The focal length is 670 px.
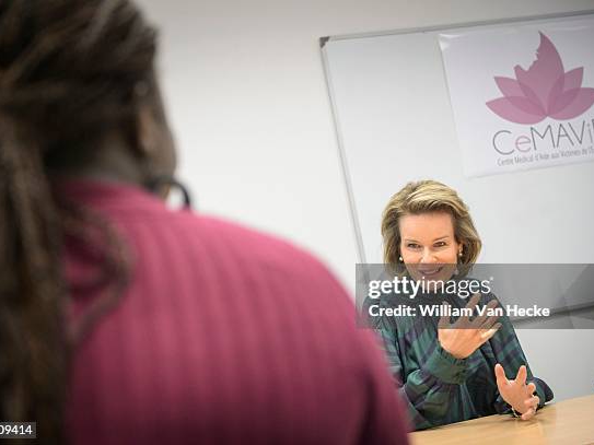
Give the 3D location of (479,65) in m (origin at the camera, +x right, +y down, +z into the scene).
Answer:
(0.86, -0.74, 3.16)

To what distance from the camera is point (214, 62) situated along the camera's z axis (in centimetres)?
293

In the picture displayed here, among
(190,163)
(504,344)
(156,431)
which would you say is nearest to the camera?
(156,431)

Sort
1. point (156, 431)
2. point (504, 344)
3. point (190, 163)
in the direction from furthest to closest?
point (190, 163) > point (504, 344) > point (156, 431)

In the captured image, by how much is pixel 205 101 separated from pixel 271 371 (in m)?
2.50

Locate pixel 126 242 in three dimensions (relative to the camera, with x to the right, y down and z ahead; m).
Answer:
(-0.14, 0.02, 0.54)

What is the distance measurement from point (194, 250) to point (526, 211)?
110 inches

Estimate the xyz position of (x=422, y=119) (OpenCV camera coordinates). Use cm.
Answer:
(57, -47, 306)

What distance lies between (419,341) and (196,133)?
4.28 ft

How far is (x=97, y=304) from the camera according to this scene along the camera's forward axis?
511mm

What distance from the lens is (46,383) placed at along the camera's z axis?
495 millimetres

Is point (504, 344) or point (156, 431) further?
point (504, 344)

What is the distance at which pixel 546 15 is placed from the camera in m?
3.31

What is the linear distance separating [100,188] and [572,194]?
298 centimetres

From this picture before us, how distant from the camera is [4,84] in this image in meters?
0.54

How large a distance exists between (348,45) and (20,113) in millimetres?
2626

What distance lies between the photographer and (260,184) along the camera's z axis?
2.92m

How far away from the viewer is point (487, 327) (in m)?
2.09

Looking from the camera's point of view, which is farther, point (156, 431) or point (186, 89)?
point (186, 89)

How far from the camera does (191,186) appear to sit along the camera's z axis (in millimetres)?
2860

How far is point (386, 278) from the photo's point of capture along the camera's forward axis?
2516 mm

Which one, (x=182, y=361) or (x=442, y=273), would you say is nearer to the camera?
(x=182, y=361)

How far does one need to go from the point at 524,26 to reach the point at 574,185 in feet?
2.62
